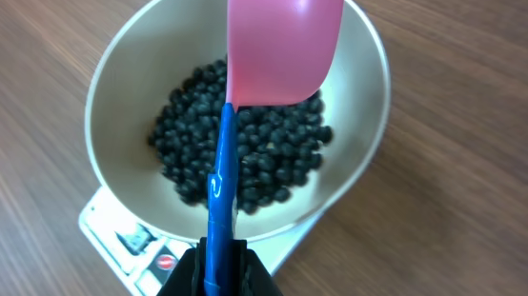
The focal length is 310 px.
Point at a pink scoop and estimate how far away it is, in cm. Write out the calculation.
Position in the image: (285, 11)
Edges: (228, 45), (335, 45)
Size in pixels = 335 - 228 = 107 px
Real size: about 3.7 cm
Depth = focal length * real size / size in pixels = 310 * 3.7 / 107 = 10.7 cm
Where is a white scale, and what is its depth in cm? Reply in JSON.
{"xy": [141, 254], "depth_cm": 24.0}
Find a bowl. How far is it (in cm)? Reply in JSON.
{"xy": [171, 40], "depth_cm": 22.3}
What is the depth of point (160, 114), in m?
0.238
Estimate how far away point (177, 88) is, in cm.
24.4
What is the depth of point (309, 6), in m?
0.101
